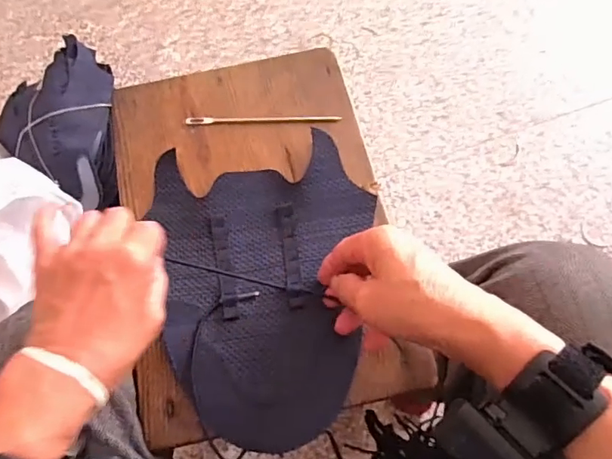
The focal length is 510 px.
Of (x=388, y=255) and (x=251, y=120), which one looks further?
(x=251, y=120)

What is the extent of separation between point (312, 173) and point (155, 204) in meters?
0.144

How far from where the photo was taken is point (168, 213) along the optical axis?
17.53 inches

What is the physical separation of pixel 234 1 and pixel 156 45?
7.35 inches

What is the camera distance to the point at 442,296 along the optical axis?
0.996 feet

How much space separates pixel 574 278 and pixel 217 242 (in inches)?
10.67

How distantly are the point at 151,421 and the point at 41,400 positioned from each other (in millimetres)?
131

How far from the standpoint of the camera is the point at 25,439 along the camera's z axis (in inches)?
10.33

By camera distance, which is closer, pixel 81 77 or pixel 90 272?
pixel 90 272

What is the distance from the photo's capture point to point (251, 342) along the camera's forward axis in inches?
15.90

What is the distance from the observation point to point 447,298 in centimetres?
30.3

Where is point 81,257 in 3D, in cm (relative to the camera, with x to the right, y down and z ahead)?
(-13.9, 1.7, 30.8)

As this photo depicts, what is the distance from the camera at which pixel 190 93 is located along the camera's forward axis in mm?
486

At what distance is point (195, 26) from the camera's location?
1.038 m

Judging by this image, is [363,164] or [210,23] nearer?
[363,164]

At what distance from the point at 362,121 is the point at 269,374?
62.5 cm

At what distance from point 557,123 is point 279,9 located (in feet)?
1.908

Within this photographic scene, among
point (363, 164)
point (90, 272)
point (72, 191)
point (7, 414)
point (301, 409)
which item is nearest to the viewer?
point (7, 414)

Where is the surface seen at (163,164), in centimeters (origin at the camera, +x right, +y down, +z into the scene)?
(-13.0, -5.9, 45.2)

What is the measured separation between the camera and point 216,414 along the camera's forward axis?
0.383m

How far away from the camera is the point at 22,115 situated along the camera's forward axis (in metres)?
0.792

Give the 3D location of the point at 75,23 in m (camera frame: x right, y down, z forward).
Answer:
(-0.479, -0.428, 0.998)

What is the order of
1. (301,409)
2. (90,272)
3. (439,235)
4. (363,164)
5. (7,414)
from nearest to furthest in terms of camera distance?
(7,414) → (90,272) → (301,409) → (363,164) → (439,235)
